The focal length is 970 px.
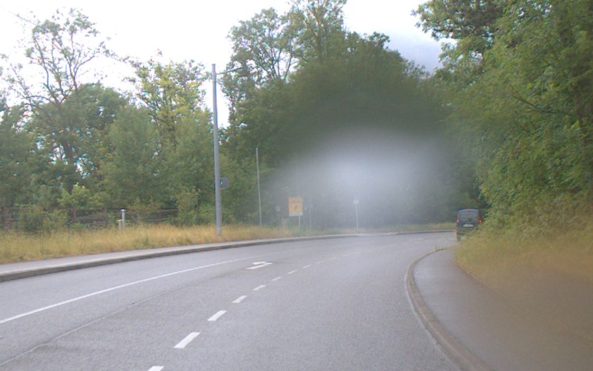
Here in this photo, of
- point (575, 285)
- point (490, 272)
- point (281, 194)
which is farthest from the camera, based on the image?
point (281, 194)

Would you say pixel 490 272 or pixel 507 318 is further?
pixel 490 272

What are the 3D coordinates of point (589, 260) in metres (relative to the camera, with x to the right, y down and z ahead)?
(3.98, 0.98, 13.38)

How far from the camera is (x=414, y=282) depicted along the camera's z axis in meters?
20.5

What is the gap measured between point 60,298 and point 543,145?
9.91 m

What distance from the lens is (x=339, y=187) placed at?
76.5 meters

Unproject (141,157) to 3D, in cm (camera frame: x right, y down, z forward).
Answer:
(-893, -153, 5609)

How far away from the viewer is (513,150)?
2144cm

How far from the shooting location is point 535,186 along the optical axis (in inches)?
921

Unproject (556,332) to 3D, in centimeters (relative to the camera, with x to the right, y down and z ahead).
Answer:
(299, 161, 1129)

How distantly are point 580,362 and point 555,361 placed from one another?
0.31 meters

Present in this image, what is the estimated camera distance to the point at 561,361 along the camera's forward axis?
9.32 m

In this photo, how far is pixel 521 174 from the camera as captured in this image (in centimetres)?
2027

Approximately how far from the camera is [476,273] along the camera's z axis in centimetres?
2057

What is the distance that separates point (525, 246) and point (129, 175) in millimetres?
40631

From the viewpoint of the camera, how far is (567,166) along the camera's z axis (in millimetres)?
19533

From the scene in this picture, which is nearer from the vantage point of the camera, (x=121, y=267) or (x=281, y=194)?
(x=121, y=267)

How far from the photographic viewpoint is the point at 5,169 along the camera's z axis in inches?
1647

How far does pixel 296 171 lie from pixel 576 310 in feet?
215

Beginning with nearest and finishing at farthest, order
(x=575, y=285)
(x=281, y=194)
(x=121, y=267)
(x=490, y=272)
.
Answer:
(x=575, y=285) → (x=490, y=272) → (x=121, y=267) → (x=281, y=194)

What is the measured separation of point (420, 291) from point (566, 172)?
3767mm

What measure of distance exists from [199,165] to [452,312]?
48.3 meters
